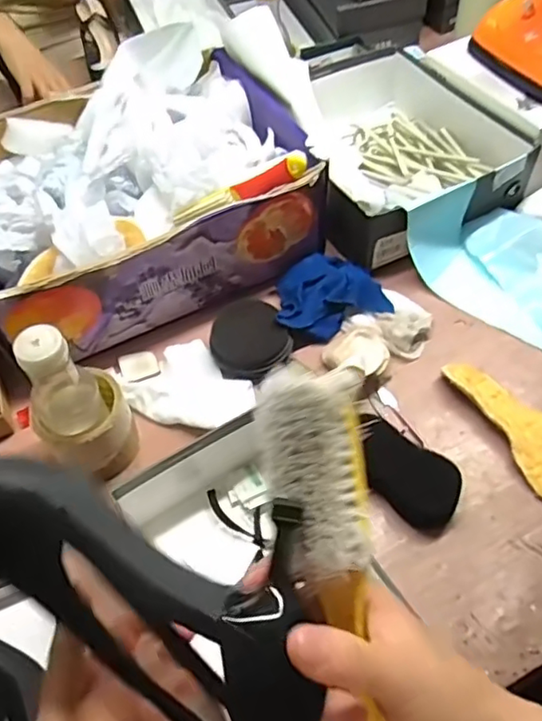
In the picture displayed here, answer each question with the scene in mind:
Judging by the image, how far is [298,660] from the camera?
0.25m

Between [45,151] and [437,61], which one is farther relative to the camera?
[437,61]

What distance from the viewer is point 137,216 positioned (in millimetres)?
699

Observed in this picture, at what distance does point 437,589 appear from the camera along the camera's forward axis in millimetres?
539

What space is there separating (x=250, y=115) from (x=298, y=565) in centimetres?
63.9

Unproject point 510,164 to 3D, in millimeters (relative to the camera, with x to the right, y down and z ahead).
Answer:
(283, -232, 727)

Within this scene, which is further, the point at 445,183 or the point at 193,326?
the point at 445,183

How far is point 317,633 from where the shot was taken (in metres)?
0.25

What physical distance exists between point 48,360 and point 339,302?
0.33 metres

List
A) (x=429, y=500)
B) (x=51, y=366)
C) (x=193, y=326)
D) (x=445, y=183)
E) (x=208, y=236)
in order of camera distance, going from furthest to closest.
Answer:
(x=445, y=183) → (x=193, y=326) → (x=208, y=236) → (x=429, y=500) → (x=51, y=366)

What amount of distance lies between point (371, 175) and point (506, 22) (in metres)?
0.25

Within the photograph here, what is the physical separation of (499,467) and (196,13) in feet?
2.84

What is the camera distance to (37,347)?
1.612ft

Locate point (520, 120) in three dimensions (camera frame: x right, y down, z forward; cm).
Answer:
(30.3, -29.2, 74.9)

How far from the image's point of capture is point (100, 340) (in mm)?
702

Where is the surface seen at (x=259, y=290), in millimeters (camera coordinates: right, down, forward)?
(-14, -86, 756)

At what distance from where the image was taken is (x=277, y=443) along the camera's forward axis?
30.1 cm

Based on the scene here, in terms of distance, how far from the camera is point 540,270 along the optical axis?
74.1 centimetres

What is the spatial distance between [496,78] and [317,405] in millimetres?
686

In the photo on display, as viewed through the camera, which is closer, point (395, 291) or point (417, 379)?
point (417, 379)

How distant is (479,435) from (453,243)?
0.874 feet

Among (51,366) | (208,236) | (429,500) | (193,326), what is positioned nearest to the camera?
(51,366)

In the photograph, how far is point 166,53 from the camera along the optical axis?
741 mm
